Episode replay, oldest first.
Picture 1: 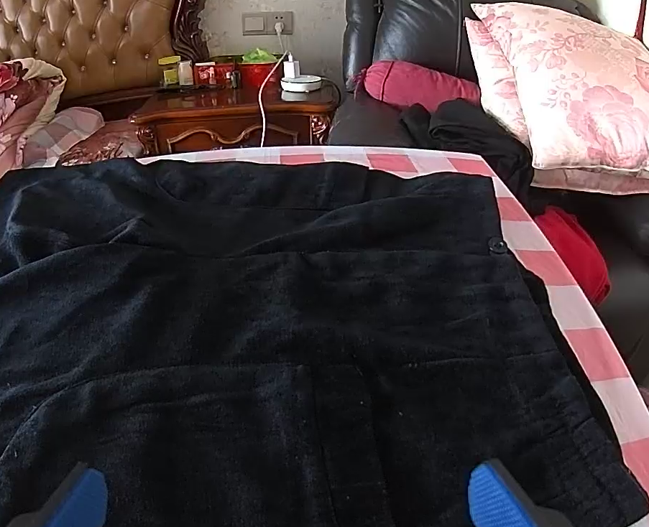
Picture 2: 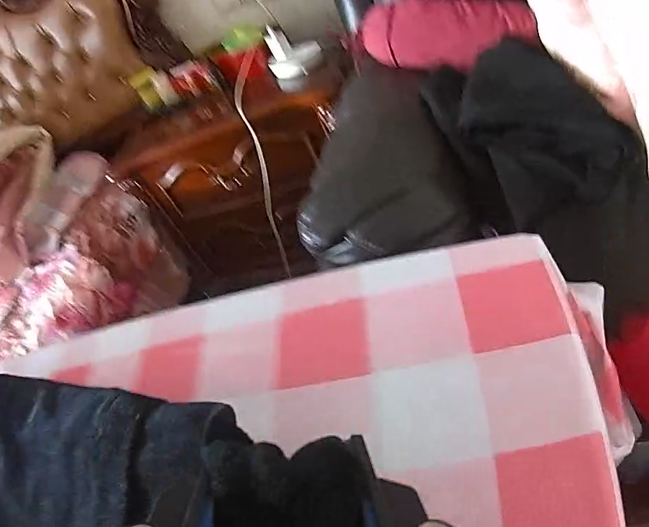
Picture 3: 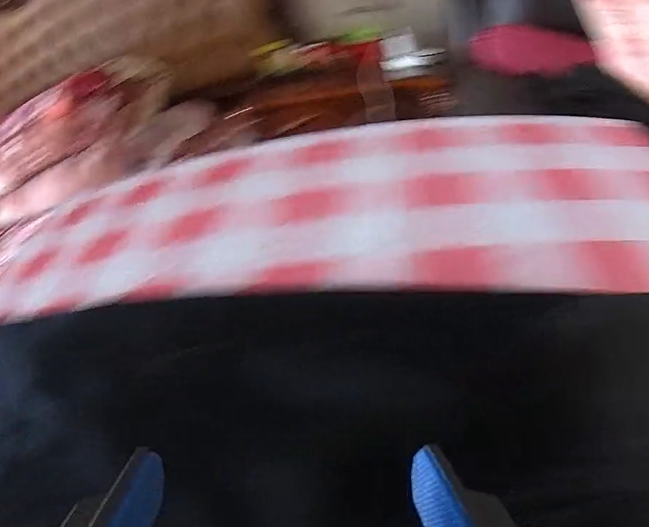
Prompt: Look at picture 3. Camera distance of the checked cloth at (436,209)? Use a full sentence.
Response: The distance between the lens and the checked cloth at (436,209) is 347 millimetres.

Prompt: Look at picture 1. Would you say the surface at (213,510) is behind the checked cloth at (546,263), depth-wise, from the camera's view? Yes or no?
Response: no

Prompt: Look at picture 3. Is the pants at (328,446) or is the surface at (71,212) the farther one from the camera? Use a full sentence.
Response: Between the pants at (328,446) and the surface at (71,212), the one lying at greater depth is the surface at (71,212).

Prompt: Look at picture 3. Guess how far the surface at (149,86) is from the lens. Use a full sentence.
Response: The estimated depth of the surface at (149,86) from the camera is 1395 millimetres.

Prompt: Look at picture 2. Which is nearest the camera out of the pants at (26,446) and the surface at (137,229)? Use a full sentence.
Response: Between the surface at (137,229) and the pants at (26,446), the nearer to the camera turns out to be the pants at (26,446).

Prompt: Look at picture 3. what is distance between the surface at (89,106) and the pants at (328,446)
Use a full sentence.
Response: The Euclidean distance from the surface at (89,106) to the pants at (328,446) measures 1305 millimetres.

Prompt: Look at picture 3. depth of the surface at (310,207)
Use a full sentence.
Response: The distance from the camera to the surface at (310,207) is 391 millimetres.

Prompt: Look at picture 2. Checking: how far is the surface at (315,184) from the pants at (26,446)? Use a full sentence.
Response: The actual distance between the surface at (315,184) and the pants at (26,446) is close to 463 millimetres.

